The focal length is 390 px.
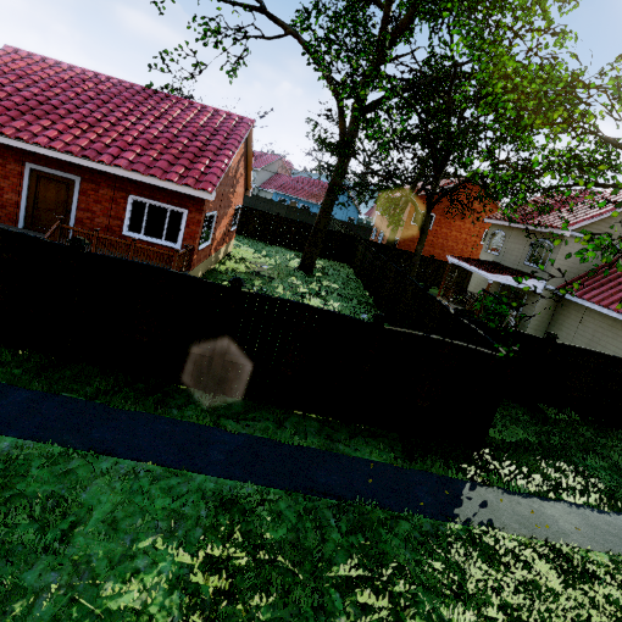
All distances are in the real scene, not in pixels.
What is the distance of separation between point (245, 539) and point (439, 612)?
2724mm

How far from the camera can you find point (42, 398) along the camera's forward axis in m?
7.15

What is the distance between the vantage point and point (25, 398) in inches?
277

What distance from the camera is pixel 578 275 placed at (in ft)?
67.1

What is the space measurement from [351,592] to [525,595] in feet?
8.93

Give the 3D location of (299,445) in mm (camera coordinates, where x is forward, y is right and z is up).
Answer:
(7820, -215, -2571)

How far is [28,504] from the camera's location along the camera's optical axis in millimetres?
5224

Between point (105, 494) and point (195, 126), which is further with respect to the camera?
point (195, 126)

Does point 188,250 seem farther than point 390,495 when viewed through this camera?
Yes

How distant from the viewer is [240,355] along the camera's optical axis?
8.35m

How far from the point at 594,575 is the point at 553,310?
1733 cm

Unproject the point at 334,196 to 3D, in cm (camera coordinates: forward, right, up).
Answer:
(2225, 140, 674)

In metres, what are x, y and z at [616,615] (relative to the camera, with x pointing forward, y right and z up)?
(6.06, 4.55, -4.48)

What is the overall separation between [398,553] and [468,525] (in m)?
1.70

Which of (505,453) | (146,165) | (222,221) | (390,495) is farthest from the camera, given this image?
(222,221)

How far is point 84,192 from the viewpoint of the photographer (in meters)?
13.2

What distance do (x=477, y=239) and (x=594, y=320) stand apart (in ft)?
62.5

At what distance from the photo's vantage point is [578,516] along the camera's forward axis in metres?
8.07

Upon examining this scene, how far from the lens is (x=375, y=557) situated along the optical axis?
19.2 ft

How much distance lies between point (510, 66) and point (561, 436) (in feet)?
32.2

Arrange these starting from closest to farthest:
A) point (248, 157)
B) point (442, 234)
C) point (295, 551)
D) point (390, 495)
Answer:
point (295, 551), point (390, 495), point (248, 157), point (442, 234)

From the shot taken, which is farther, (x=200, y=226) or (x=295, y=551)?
(x=200, y=226)

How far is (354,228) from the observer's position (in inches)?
2098
